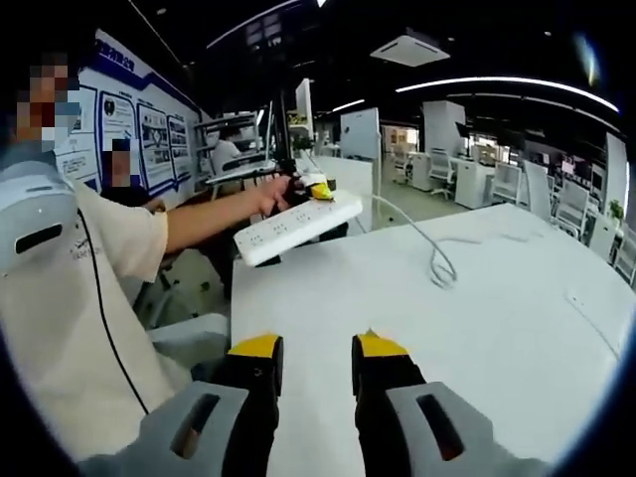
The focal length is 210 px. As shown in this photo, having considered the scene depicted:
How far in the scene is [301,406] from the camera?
151 millimetres

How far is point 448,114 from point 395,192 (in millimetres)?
3622

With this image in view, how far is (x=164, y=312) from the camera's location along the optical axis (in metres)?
1.218

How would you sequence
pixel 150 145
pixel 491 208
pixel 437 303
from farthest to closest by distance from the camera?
pixel 150 145
pixel 491 208
pixel 437 303

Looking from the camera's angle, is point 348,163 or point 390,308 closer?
point 390,308

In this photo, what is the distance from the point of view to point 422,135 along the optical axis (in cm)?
531.8

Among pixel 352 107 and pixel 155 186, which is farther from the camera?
pixel 352 107

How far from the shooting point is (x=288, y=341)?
0.227m

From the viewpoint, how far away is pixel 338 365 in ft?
0.636

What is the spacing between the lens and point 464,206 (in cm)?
283.1

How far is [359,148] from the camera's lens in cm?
228.1

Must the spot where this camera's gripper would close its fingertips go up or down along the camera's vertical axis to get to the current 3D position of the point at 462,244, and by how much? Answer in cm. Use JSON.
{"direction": "up", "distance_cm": 4.9}

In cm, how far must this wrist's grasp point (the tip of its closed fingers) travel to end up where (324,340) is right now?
11.6

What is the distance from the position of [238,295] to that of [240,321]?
5.8cm

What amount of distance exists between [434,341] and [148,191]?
103.23 inches

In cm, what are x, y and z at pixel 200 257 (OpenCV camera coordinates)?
(-122.6, 16.4, 195.6)

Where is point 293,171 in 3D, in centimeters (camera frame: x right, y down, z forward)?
(-10.1, -30.4, 86.2)

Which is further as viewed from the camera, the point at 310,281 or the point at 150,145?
the point at 150,145

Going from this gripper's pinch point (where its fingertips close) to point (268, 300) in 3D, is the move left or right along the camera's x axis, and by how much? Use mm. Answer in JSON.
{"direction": "left", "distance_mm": 82}

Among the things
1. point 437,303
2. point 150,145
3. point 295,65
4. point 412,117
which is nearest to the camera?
point 437,303

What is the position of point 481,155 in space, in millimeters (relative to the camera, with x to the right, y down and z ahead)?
(4358, -2304, 3938)

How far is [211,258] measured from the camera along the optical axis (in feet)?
4.101

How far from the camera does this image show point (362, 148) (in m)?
2.228

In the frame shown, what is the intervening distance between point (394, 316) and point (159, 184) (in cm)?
287.6

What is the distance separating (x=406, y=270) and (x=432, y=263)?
61mm

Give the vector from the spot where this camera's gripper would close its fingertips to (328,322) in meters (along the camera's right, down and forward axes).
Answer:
(0.003, 0.046, 0.125)

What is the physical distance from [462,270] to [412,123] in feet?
21.235
